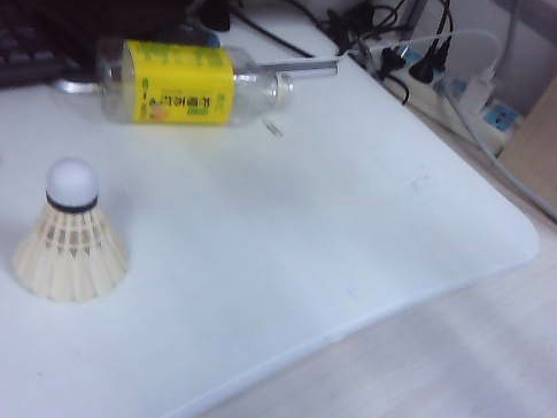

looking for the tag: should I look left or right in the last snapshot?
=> left
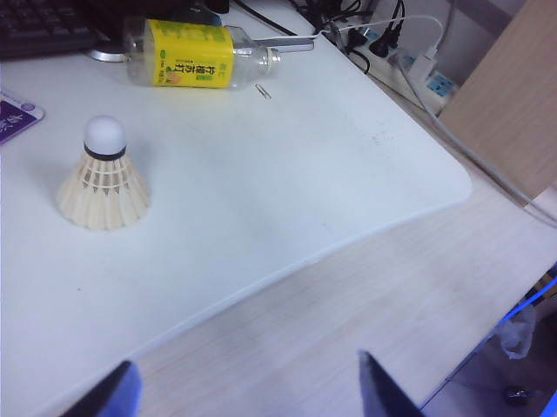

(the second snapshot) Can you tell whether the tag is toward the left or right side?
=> left
